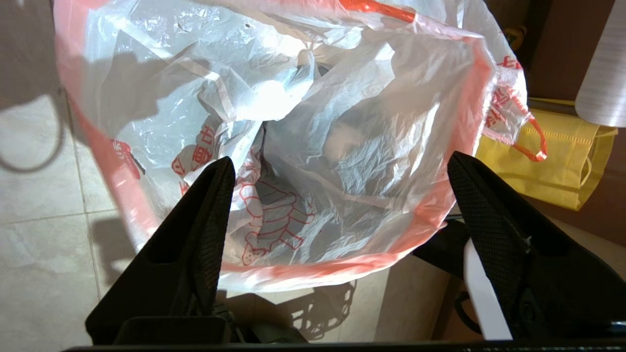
### Report the depth value at point x=23, y=109. In inches, please.
~17.2 inches

### Report the depth value at point x=17, y=255. In inches, please.
~19.3 inches

### Report the depth value at point x=546, y=128. In inches, please.
~25.2 inches

### Report the depth value at point x=539, y=116. In inches, please.
~26.0 inches

### Report the depth value at point x=601, y=201. In inches, please.
~33.0 inches

